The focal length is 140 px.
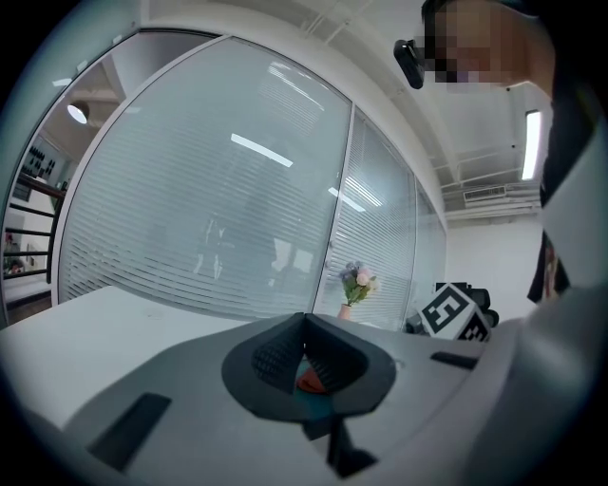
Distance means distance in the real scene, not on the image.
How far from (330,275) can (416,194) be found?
4.919ft

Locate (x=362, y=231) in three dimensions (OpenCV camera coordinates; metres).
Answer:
(0.340, -0.063, 0.796)

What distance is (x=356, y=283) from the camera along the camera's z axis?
541 mm

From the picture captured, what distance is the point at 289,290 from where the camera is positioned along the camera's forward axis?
0.560 metres

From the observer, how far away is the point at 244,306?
47.1 cm

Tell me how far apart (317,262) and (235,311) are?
38.8 centimetres

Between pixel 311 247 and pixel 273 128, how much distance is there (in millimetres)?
563

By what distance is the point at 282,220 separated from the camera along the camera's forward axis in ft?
1.819

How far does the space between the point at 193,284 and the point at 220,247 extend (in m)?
0.155

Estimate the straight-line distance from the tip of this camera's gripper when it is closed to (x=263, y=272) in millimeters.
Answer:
435

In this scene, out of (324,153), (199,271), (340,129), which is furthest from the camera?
(340,129)

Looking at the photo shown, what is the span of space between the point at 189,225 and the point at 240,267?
22.2cm

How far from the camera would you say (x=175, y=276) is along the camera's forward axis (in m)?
0.362

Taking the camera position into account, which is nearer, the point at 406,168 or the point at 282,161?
the point at 282,161

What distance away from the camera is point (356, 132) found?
0.847 meters

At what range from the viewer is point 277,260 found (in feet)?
1.774

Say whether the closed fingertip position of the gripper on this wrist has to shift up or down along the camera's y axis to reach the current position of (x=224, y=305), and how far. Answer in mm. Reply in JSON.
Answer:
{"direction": "down", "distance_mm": 167}

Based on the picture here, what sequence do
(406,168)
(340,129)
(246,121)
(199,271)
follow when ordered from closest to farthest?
1. (199,271)
2. (246,121)
3. (340,129)
4. (406,168)

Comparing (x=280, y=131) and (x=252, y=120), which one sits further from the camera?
(x=280, y=131)

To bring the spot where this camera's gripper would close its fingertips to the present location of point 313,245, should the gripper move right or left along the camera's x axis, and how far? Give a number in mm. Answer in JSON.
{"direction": "right", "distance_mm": 36}

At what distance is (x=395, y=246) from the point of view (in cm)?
100.3

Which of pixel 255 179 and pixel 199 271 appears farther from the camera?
pixel 255 179

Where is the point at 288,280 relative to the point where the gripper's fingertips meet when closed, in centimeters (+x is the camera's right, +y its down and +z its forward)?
(-7.0, 10.1, 44.9)

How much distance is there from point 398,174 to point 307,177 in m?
1.053

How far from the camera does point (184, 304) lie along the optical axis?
371 mm

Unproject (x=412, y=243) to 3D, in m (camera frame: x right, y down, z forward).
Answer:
(1.050, 0.014, 1.189)

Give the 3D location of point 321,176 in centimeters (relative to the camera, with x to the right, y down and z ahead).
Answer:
(8.6, -32.1, 65.7)
